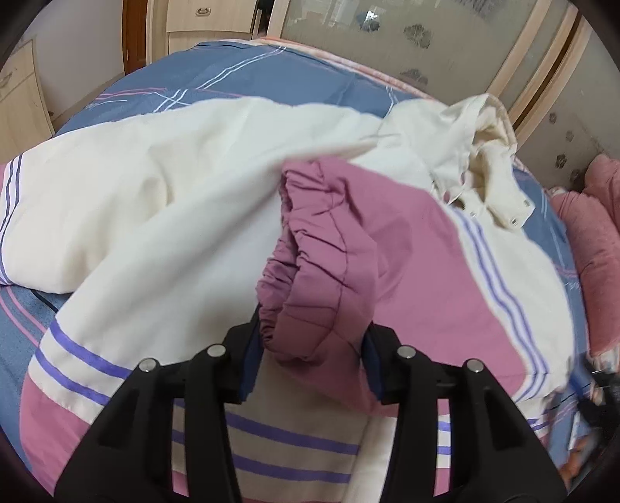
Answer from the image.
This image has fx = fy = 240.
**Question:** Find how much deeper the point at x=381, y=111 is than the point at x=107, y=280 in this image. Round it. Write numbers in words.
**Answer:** twenty-seven centimetres

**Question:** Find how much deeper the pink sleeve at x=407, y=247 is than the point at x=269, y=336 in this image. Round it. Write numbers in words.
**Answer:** four centimetres

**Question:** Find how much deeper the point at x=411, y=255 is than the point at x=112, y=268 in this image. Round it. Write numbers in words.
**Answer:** six centimetres

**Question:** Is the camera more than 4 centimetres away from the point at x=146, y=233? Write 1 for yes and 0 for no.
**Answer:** 1

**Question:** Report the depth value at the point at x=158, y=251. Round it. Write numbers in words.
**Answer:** ten centimetres

